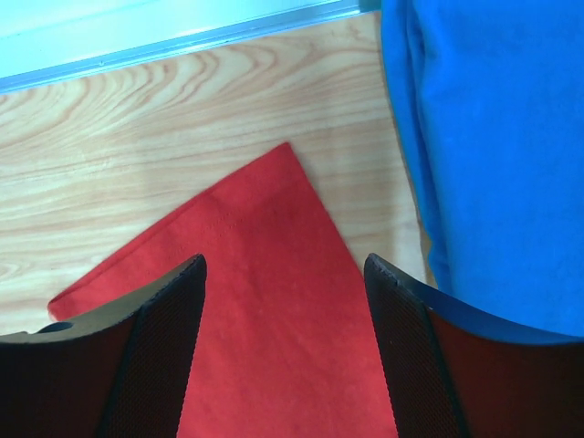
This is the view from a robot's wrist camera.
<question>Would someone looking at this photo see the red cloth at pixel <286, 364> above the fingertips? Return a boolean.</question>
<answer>False</answer>
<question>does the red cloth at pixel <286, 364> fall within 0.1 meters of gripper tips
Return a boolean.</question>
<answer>True</answer>
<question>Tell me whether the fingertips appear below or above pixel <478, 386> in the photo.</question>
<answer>Above</answer>
